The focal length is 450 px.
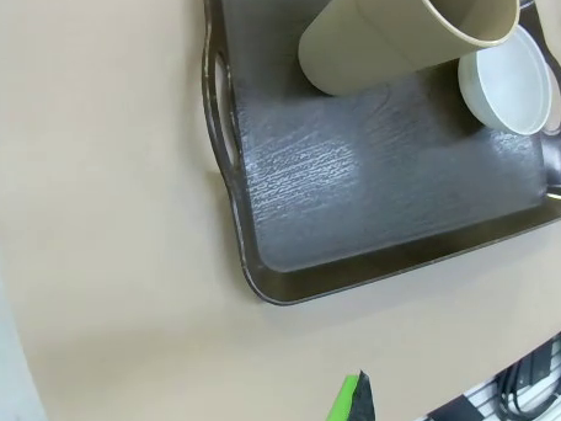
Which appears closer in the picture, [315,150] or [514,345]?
[315,150]

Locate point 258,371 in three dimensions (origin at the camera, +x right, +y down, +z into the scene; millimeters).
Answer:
(-19, 127, 339)

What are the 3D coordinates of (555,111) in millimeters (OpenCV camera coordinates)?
(335, -121, 464)

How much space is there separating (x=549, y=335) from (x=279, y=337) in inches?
15.15

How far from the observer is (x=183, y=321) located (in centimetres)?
31.5

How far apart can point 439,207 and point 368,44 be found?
0.674 feet

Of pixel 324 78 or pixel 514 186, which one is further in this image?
pixel 514 186

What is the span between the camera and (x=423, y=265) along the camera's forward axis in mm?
373

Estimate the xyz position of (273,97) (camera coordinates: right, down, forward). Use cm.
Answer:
(-0.6, -8.7, 33.7)

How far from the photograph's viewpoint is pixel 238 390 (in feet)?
1.090

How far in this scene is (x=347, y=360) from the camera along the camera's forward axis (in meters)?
0.372

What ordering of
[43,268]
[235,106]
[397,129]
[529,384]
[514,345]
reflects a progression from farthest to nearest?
[529,384], [514,345], [397,129], [235,106], [43,268]

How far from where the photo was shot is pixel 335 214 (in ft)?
1.179

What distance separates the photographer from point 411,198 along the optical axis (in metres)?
0.390

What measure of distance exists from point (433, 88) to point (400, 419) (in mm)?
327

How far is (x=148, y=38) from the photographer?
0.986ft

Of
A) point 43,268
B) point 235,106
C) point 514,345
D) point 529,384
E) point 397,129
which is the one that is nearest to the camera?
point 43,268

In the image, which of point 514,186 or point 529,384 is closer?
point 514,186

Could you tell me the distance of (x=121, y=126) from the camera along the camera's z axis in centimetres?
29.5

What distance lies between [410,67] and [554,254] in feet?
1.273

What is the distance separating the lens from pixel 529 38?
1.249ft

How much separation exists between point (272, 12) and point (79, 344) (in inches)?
11.43

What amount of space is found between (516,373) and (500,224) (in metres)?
0.355
